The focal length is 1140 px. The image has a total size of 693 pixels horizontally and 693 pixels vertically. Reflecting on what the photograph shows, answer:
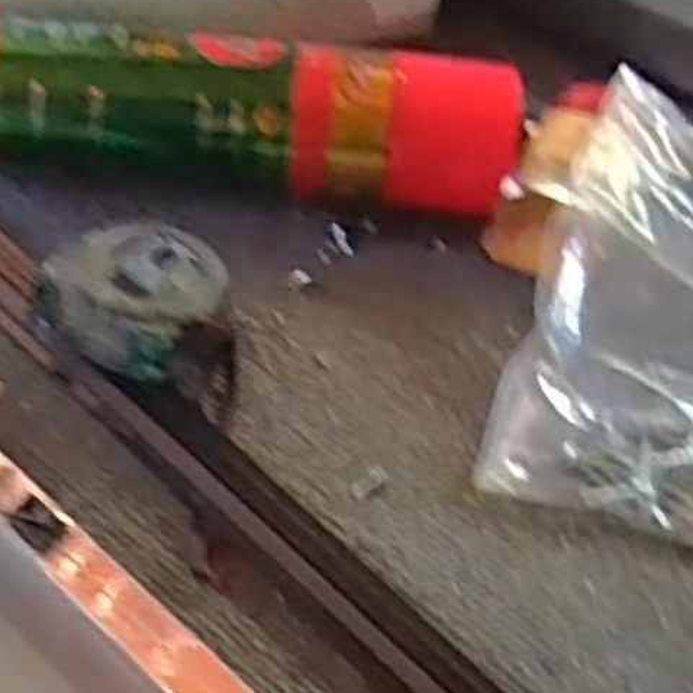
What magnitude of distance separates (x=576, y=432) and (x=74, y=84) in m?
0.259

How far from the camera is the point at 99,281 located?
454 millimetres

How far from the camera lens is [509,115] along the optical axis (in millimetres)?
511

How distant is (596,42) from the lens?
60.2cm

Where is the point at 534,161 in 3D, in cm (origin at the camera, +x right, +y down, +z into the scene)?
(8.1, -8.0, 52.0)

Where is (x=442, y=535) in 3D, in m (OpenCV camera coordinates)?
(0.039, 0.076, 0.456)

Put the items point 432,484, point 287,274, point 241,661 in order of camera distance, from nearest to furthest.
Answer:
point 241,661
point 432,484
point 287,274

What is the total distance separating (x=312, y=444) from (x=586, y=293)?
129 millimetres

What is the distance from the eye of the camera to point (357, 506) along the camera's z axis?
1.503ft

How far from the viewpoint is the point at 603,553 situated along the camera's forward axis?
459 mm

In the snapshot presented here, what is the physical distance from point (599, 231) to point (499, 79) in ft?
0.274

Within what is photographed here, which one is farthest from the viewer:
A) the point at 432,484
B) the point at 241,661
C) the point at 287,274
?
the point at 287,274

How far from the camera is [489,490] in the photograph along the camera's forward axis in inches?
18.33

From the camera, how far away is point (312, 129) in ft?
1.658

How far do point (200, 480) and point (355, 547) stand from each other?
69 millimetres

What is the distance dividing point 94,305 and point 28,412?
58mm

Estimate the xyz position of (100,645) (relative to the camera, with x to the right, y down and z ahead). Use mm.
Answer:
(-86, 105, 388)

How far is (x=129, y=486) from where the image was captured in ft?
1.500

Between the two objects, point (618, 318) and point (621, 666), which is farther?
point (618, 318)

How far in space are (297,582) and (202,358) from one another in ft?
0.348

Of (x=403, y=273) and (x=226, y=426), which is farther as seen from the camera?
(x=403, y=273)

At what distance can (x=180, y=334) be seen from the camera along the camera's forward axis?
1.492ft
